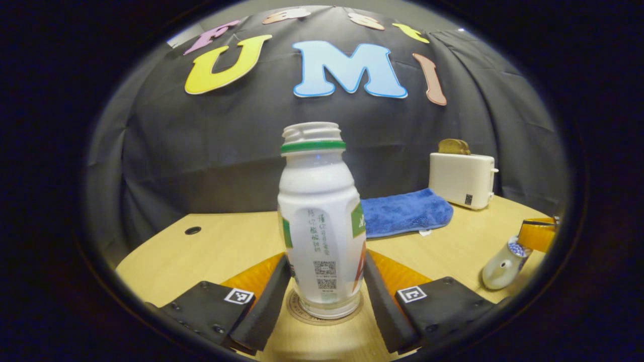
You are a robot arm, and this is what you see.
Operator: Tell me which of the spot at [261, 138] and the spot at [447, 262] is more distant from the lens.
Robot: The spot at [261, 138] is deeper.
Operator: Which is closest to the camera between the spot at [418, 149] and the spot at [320, 199]?
Robot: The spot at [320, 199] is closer to the camera.
Operator: Which is nearer to the camera, would you say: the spot at [302, 199] or the spot at [244, 116]?
Robot: Looks like the spot at [302, 199].
Operator: distance camera the spot at [279, 154]
Robot: 16.9 inches.
Operator: Checking: how far is the spot at [279, 154] from the spot at [320, 199]?
Robot: Approximately 15.0 inches.
